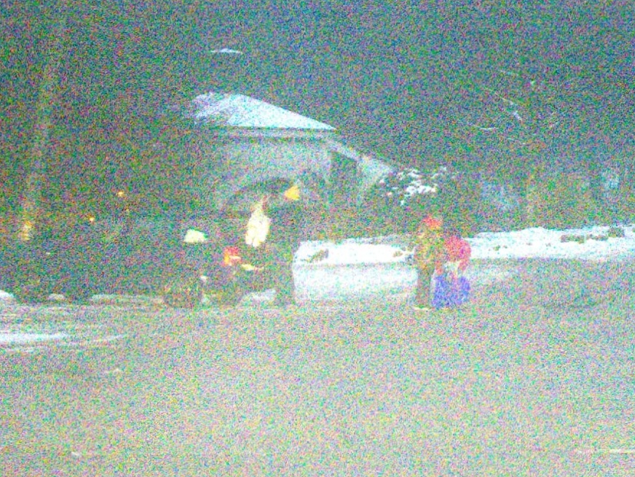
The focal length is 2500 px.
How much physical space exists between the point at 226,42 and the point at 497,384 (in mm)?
24698

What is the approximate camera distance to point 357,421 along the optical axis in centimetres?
1745

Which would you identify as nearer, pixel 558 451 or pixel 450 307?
pixel 558 451

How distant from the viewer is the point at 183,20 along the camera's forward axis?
40.8 metres

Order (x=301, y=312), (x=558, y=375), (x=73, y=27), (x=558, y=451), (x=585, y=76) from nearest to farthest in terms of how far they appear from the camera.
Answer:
(x=558, y=451), (x=558, y=375), (x=301, y=312), (x=73, y=27), (x=585, y=76)

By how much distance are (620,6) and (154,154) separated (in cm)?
2696

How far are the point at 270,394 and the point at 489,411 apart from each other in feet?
7.98

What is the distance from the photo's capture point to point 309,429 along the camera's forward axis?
54.4 ft

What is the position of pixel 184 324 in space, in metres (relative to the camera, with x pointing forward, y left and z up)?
(31.27, 1.66, -1.07)

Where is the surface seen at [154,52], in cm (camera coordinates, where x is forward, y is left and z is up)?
(4469, 291, 330)

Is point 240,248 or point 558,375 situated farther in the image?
point 240,248

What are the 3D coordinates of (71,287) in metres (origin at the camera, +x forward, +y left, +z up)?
(37.64, 3.71, -0.72)

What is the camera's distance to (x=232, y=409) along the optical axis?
19116 millimetres

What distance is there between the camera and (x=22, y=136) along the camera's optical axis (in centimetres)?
4200

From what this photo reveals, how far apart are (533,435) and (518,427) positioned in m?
0.60

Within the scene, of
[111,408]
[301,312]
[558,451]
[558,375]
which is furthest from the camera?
[301,312]

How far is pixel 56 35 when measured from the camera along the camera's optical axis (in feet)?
144

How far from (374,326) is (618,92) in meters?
37.3

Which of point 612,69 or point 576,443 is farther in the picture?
point 612,69

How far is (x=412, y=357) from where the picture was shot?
25656 mm

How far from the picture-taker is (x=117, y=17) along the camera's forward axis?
136 ft

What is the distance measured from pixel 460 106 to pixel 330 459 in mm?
54708

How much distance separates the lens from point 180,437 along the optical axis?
628 inches
